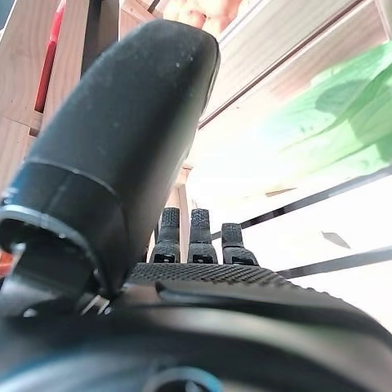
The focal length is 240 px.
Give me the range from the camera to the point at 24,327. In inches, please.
I'd say 1.8 in.
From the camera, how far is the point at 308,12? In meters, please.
Close to 0.233 m.
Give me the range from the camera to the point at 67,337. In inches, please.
It's 1.7 in away.
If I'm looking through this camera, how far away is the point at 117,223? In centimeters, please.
Approximately 5.6 cm.
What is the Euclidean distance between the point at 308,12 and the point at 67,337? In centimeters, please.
roughly 30.0 cm
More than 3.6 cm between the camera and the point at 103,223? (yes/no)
yes
